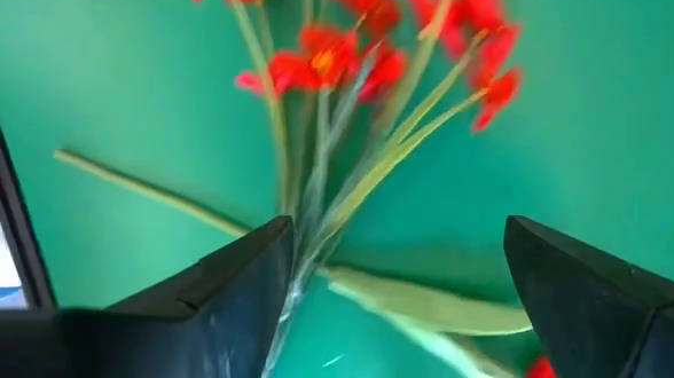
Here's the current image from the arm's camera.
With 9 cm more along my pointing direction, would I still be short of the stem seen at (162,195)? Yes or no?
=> yes
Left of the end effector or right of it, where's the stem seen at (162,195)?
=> left
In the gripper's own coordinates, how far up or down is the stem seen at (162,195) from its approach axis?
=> down by 4.4 cm
